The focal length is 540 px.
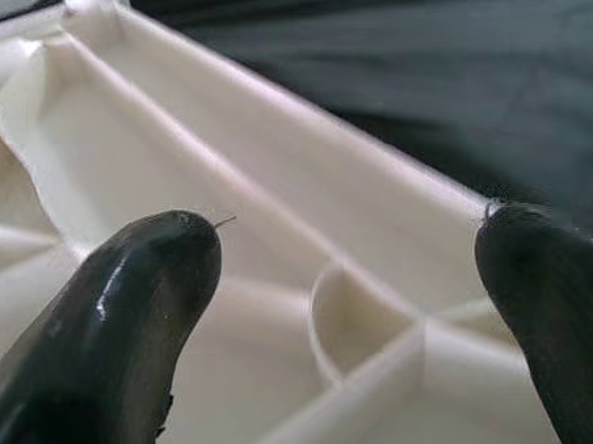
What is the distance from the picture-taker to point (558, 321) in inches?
2.95

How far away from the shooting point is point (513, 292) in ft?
0.286

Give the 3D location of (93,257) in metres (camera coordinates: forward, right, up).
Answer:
(0.076, -0.028, -0.005)

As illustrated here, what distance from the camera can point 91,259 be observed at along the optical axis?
0.245ft

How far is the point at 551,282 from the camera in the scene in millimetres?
75

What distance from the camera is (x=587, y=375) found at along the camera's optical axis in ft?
0.228

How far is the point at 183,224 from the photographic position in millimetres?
91

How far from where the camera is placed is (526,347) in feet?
0.282

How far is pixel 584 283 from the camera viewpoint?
2.71 inches

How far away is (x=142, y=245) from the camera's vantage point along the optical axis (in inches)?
3.07
